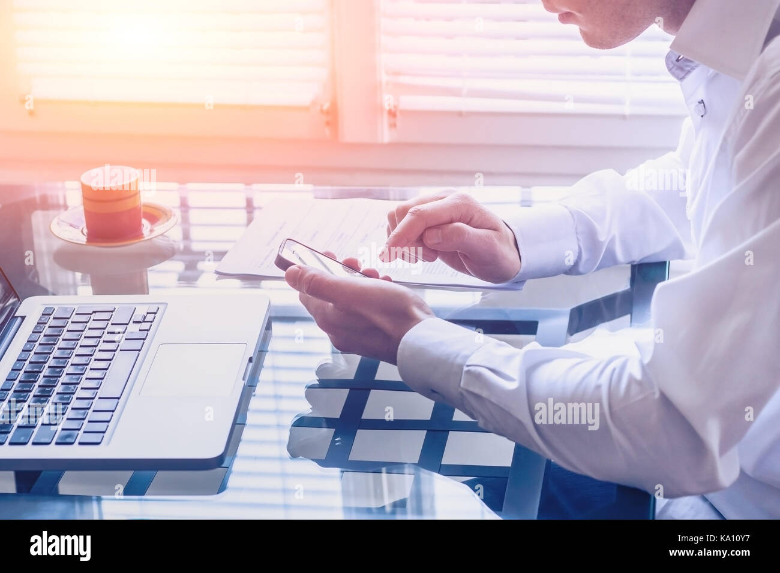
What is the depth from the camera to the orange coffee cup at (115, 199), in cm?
109.6
